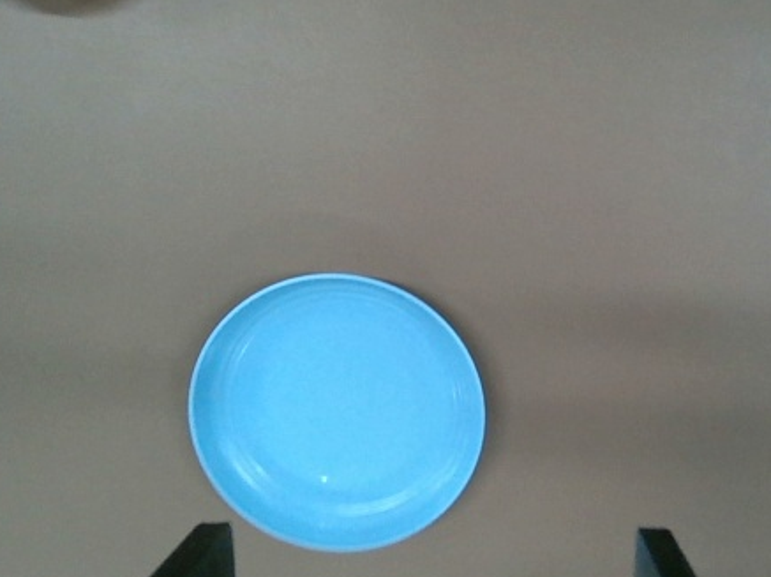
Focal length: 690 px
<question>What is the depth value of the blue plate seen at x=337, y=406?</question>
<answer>Roughly 0.481m.</answer>
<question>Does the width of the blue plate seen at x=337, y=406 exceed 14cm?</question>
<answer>yep</answer>
